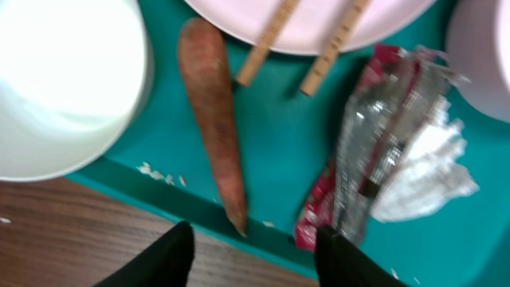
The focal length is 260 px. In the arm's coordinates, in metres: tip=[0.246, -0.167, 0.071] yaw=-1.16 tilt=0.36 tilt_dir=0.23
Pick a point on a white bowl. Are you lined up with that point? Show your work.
White bowl: at (76, 68)
Spot straight below the gripper: (246, 187)
Offset right in the picture ≈ -0.103 m
Offset up in the picture ≈ 0.071 m
Picture right, in the arm's axes = (cos(yaw), sin(yaw)) = (cos(-1.16), sin(-1.16)) = (0.399, -0.917)
Picture up, in the arm's axes = (-sin(yaw), cos(yaw)) = (0.917, 0.399)
Move = offset right * picture right + offset up * picture up = -0.103 * (0.399, -0.917) + 0.071 * (0.917, 0.399) = (0.024, 0.123) m
Target = tip + move = (0.246, -0.167) + (0.024, 0.123) = (0.270, -0.044) m
Distance to move = sqrt(0.024^2 + 0.123^2) = 0.125 m
Lined up (within 0.02 m)? 0.125 >= 0.02, so no
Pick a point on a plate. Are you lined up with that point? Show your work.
Plate: at (240, 16)
Spot straight below the gripper: (246, 187)
Offset right in the picture ≈ -0.005 m
Offset up in the picture ≈ 0.104 m
Picture right, in the arm's axes = (cos(yaw), sin(yaw)) = (cos(-1.16), sin(-1.16)) = (0.399, -0.917)
Picture up, in the arm's axes = (-sin(yaw), cos(yaw)) = (0.917, 0.399)
Move = offset right * picture right + offset up * picture up = -0.005 * (0.399, -0.917) + 0.104 * (0.917, 0.399) = (0.093, 0.046) m
Target = tip + move = (0.246, -0.167) + (0.093, 0.046) = (0.339, -0.121) m
Distance to move = sqrt(0.093^2 + 0.046^2) = 0.104 m
Lined up (within 0.02 m)? 0.104 >= 0.02, so no
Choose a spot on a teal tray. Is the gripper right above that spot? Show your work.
Teal tray: at (443, 248)
Spot straight below the gripper: (246, 187)
Offset right in the picture ≈ 0.142 m
Offset up in the picture ≈ -0.047 m
Picture right, in the arm's axes = (cos(yaw), sin(yaw)) = (cos(-1.16), sin(-1.16)) = (0.399, -0.917)
Picture up, in the arm's axes = (-sin(yaw), cos(yaw)) = (0.917, 0.399)
Move = offset right * picture right + offset up * picture up = 0.142 * (0.399, -0.917) + (-0.047) * (0.917, 0.399) = (0.014, -0.149) m
Target = tip + move = (0.246, -0.167) + (0.014, -0.149) = (0.260, -0.316) m
Distance to move = sqrt(0.014^2 + (-0.149)^2) = 0.150 m
Lined up (within 0.02 m)? 0.150 >= 0.02, so no
